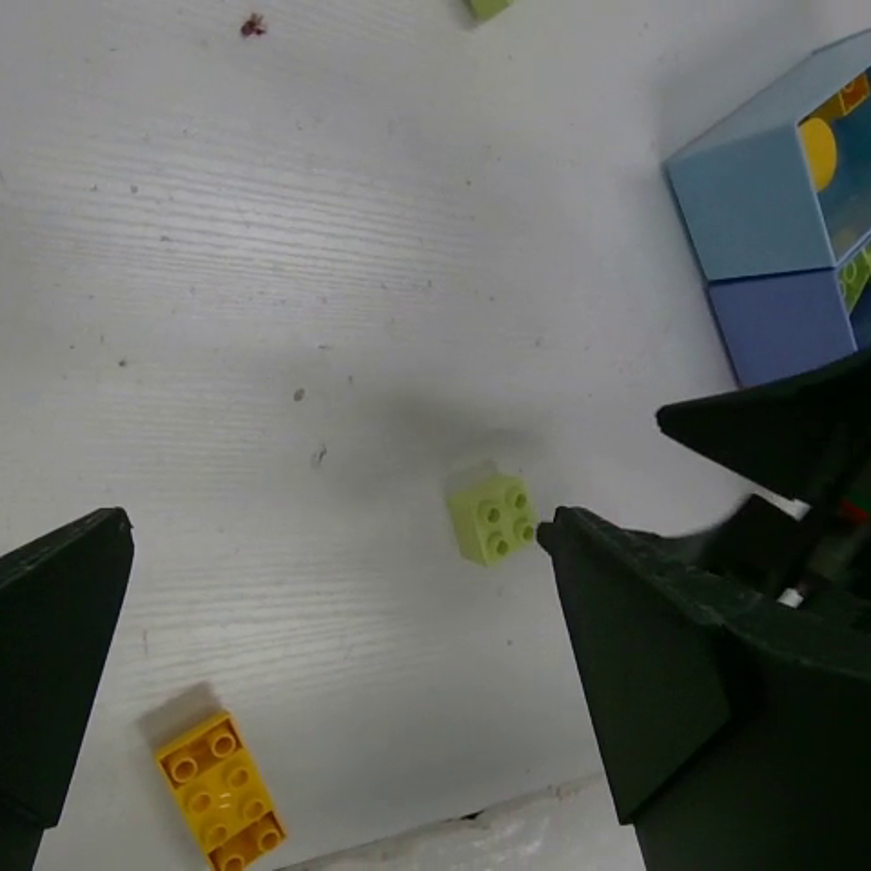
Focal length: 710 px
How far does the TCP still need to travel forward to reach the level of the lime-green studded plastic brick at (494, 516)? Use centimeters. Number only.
10
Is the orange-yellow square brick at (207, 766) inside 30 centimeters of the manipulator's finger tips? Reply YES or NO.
YES
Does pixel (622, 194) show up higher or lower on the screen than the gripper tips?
higher
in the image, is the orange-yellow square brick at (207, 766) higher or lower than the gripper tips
lower
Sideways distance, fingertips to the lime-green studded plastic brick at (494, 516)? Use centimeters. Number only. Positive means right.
+7
